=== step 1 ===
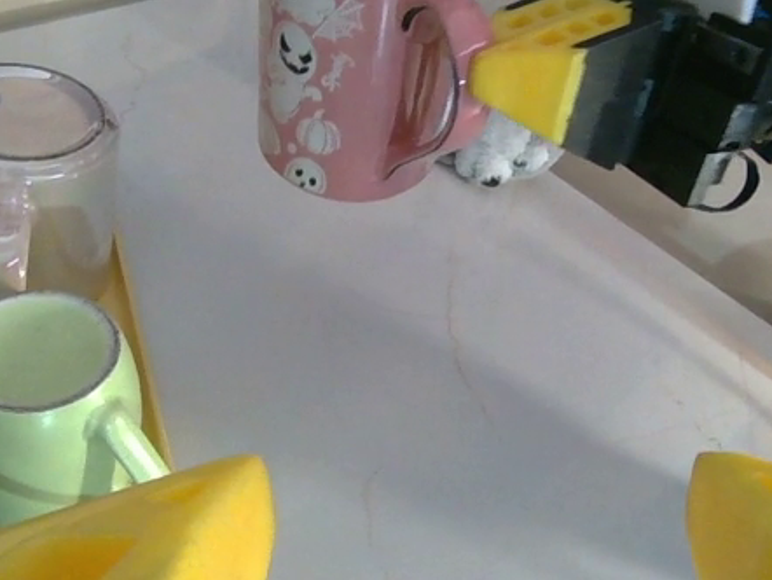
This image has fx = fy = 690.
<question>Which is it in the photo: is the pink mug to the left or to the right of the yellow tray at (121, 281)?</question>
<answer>Right.</answer>
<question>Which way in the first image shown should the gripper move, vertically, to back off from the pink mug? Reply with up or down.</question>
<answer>Down.</answer>
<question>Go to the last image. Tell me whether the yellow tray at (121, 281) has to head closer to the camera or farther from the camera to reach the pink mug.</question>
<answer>Closer.</answer>
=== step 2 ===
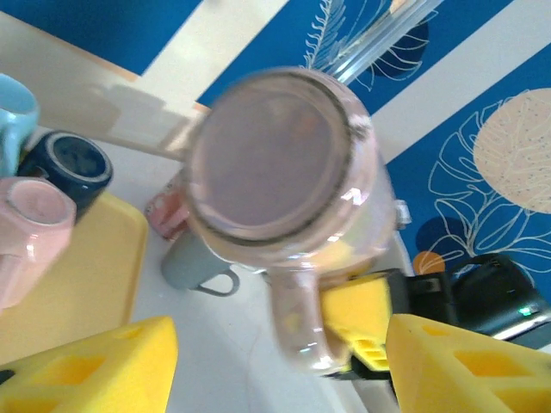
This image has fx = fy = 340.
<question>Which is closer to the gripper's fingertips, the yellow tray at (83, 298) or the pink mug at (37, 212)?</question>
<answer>The pink mug.</answer>
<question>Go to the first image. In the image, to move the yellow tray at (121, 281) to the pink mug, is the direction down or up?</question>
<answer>Up.</answer>
